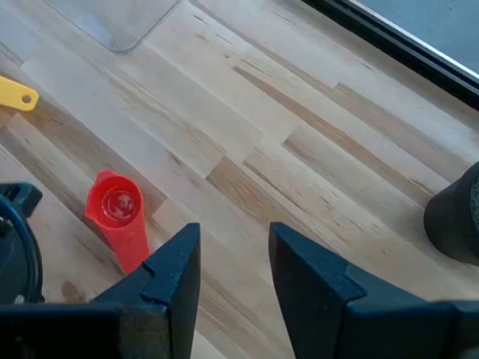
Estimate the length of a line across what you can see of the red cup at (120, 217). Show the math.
Real span: about 5.4 cm
Edges: (102, 231), (143, 202)
Span in the image = sqrt((143 - 102)^2 + (231 - 202)^2) = 50 px
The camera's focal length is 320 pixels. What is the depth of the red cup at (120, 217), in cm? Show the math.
Distance from the camera = focal length * real span / span in the image = 320 * 5.4 / 50 = 34.6 cm
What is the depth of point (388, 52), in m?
0.409
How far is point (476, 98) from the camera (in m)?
0.380
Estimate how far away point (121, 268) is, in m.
0.368
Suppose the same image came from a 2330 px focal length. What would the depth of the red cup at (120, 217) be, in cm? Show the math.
Distance from the camera = focal length * real span / span in the image = 2330 * 5.4 / 50 = 251.6 cm
